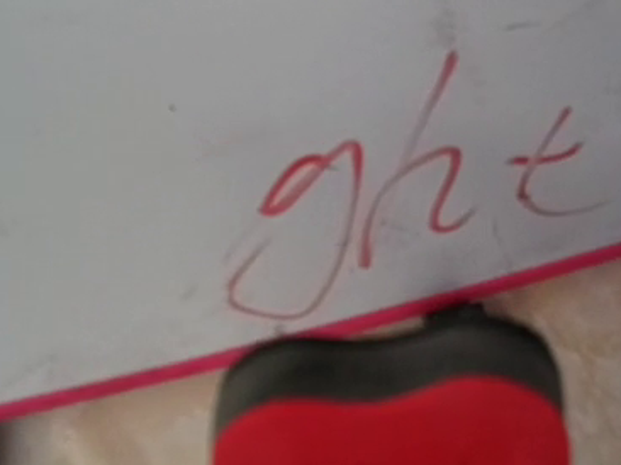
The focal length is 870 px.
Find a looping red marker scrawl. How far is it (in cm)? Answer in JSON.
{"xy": [408, 194], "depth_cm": 20.8}
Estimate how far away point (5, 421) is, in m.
0.231
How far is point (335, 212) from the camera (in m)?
0.207
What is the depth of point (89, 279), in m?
0.198
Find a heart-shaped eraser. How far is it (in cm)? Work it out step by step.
Location: (392, 459)
Endpoints: (212, 427), (567, 427)
Size in the image = 567 - 212 = 355 px
True size: about 3.4 cm
Depth = focal length * true size / size in the image = 870 * 3.4 / 355 = 8.3 cm
